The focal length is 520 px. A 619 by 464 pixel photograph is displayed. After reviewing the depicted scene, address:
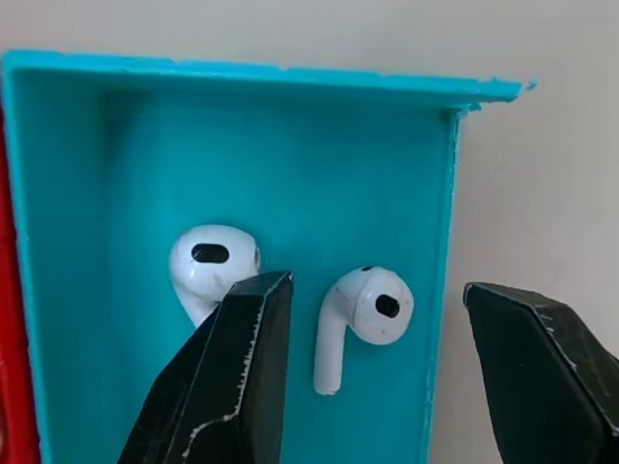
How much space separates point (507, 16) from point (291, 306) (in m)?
0.077

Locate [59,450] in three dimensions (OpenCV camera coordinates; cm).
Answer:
(-4.1, 3.6, 8.5)

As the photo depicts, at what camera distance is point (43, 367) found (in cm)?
8.1

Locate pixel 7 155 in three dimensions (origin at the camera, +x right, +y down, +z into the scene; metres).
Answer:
(-0.046, -0.012, 0.082)

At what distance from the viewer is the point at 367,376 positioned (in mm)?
117

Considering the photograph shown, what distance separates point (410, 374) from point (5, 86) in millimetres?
94

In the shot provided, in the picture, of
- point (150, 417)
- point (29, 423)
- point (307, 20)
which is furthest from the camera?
point (307, 20)

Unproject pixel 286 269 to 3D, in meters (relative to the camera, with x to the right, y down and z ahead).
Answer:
(-0.005, 0.008, 0.114)

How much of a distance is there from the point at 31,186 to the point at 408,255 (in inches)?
2.83

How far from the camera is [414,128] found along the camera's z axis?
0.348ft

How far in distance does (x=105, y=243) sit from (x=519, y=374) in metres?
0.083

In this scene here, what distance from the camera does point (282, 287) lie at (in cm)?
10.2

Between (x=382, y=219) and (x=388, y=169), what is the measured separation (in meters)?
0.011

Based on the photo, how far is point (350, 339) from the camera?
0.383ft

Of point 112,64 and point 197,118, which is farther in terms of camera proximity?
point 197,118

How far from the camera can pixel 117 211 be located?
11.0cm

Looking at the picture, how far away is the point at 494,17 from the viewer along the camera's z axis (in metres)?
0.108

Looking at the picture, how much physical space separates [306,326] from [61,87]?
67 mm

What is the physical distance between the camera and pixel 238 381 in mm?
64

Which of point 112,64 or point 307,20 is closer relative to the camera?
point 112,64

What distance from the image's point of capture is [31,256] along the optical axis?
0.265ft

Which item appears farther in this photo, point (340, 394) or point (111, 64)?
point (340, 394)

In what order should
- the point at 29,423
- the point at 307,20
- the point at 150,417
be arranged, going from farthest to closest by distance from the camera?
the point at 307,20, the point at 29,423, the point at 150,417
